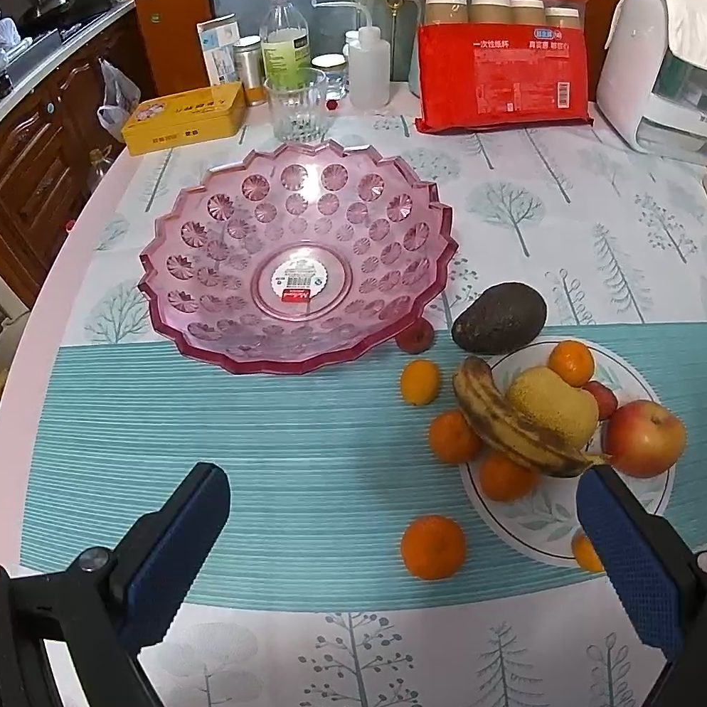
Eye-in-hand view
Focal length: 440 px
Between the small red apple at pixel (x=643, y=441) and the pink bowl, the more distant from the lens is the pink bowl.
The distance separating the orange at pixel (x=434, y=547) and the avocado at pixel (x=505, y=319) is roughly eighteen centimetres.
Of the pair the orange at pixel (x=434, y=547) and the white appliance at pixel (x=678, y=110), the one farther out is the white appliance.
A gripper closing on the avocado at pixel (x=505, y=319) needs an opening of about eight centimetres.
